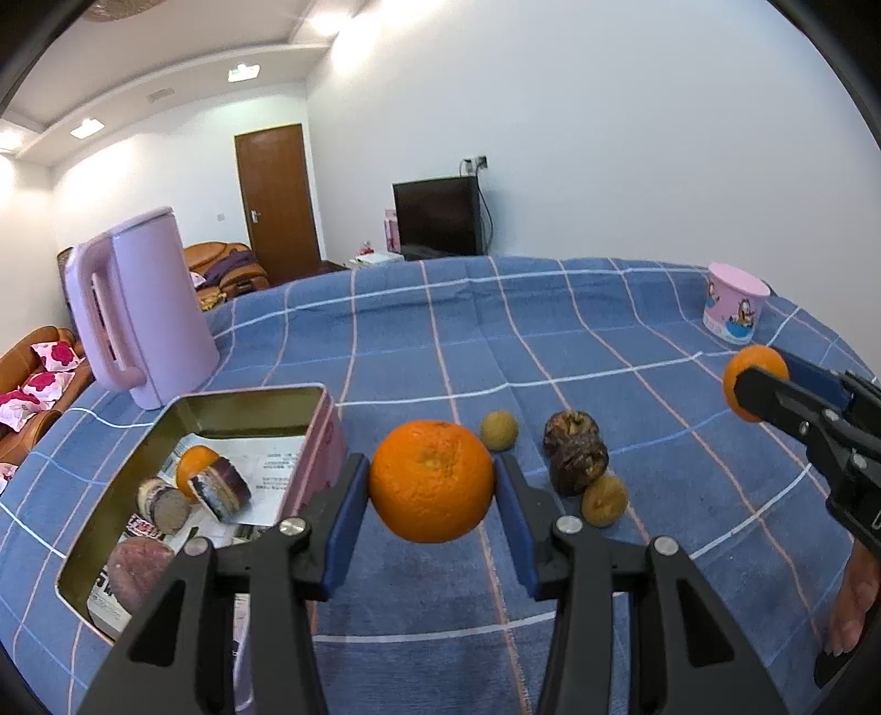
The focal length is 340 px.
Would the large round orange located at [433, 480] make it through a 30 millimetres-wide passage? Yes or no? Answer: no
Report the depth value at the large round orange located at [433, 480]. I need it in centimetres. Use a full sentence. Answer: The distance between the lens and the large round orange located at [433, 480] is 10.2 centimetres.
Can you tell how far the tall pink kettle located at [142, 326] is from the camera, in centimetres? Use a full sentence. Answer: The estimated depth of the tall pink kettle located at [142, 326] from the camera is 25.7 centimetres.
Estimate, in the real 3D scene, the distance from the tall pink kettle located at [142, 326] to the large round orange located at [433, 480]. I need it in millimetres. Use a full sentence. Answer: The Euclidean distance from the tall pink kettle located at [142, 326] to the large round orange located at [433, 480] measures 355 millimetres.
